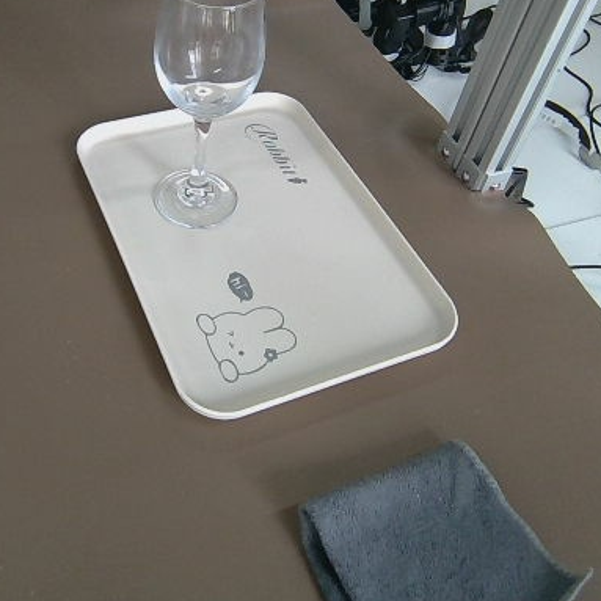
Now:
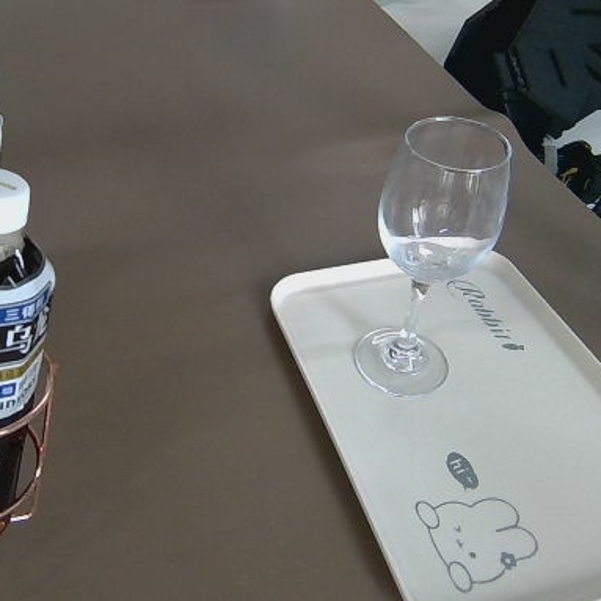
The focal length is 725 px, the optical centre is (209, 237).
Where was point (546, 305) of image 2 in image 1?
[330, 142]
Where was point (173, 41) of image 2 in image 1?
out of view
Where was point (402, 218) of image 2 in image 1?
[178, 60]
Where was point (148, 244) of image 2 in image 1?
out of view
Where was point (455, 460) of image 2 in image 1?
[235, 278]
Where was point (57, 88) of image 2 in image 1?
out of view
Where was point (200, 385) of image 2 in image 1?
[5, 229]
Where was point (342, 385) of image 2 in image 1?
[140, 221]
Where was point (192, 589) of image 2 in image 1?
out of view
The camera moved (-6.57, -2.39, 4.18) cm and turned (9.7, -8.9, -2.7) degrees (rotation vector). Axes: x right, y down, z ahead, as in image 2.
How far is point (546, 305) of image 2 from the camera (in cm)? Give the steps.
In image 1: (330, 142)
Lens distortion: small
Corrected for the turn = (330, 142) rotated by (-9.7, 8.9, 2.7) degrees = (450, 273)
Shift in x = 450 - 546 = -96 px
Pixels from centre = 450 - 209 = 241 px
Depth = (focal length * move right - pixels from centre * move ahead) / shift = (725 * (-6.57) - 241 * 4.18) / (-96) = (-4763.25 - 1007.38) / (-96) = -5770.63 / (-96) = 60.1 cm
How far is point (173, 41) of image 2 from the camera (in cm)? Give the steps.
In image 1: out of view, so can't triangulate
Estimated depth ~ 102.8 cm
